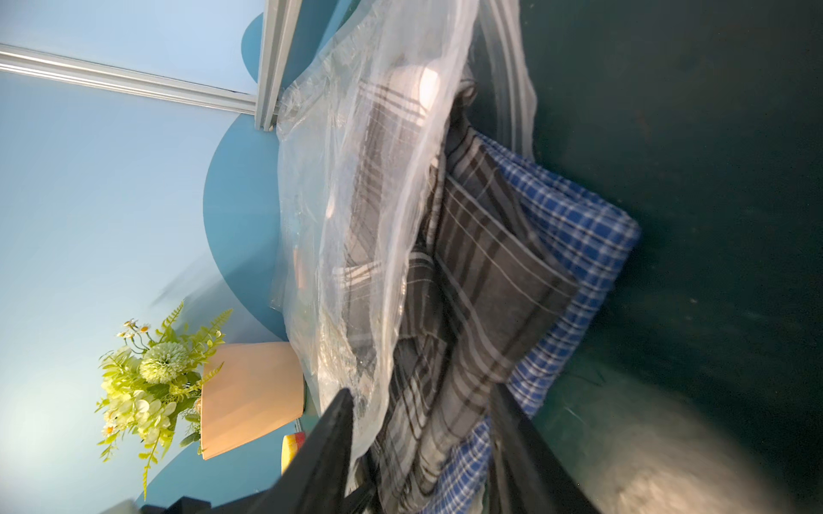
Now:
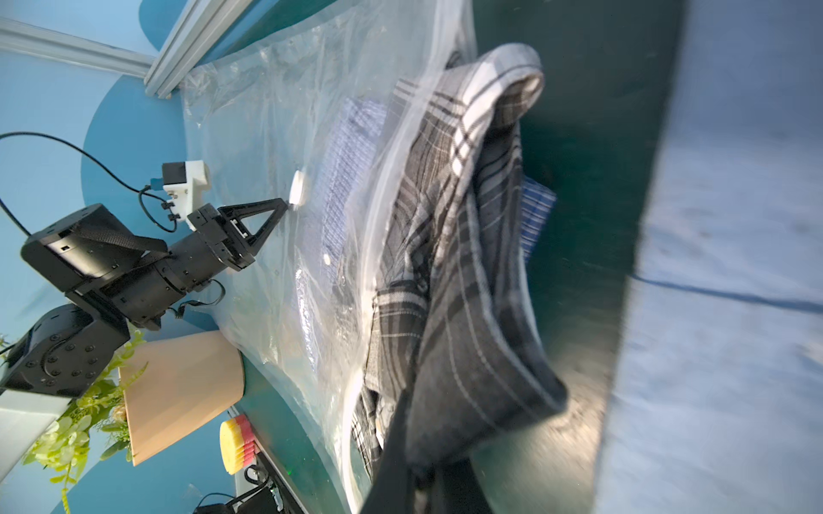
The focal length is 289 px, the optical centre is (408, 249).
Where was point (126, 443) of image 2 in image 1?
[199, 436]
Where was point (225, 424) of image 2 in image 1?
[286, 439]
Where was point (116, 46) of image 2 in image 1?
[235, 91]
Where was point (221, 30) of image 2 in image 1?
[289, 50]
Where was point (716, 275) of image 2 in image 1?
out of view
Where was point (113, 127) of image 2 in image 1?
[229, 156]
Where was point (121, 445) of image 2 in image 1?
[196, 436]
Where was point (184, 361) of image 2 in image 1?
[255, 366]
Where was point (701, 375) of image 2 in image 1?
out of view
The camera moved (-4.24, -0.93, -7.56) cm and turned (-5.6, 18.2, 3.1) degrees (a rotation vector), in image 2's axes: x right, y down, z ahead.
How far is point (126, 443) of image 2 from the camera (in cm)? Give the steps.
Same point in image 1: (199, 436)
Lens distortion: small, but non-square pixels can throw off triangulation
Estimated depth ≈ 52.6 cm
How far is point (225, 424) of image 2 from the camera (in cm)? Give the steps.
Same point in image 1: (286, 439)
Lens distortion: small, but non-square pixels can throw off triangulation
Estimated depth ≈ 66.5 cm
